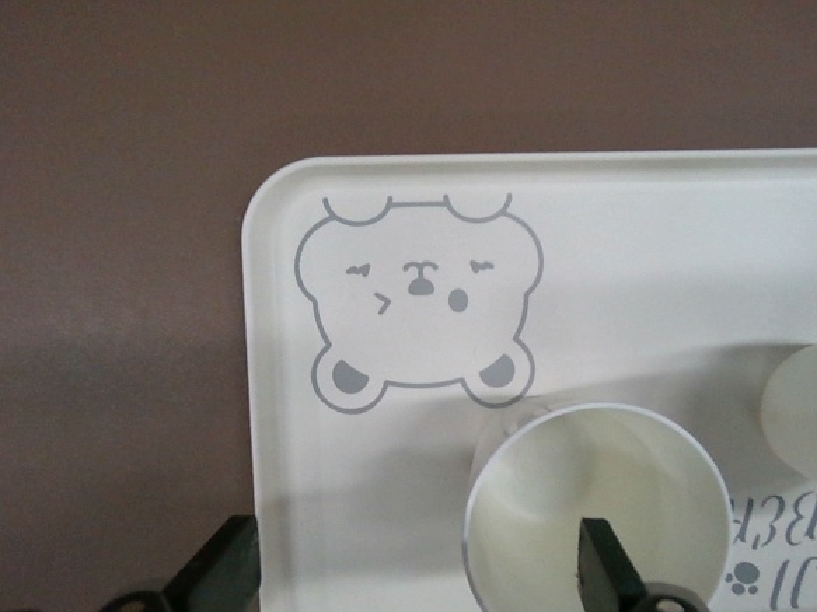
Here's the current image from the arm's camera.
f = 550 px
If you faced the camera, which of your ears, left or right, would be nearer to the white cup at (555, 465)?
left
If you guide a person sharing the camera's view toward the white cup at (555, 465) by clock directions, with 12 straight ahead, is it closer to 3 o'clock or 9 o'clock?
3 o'clock
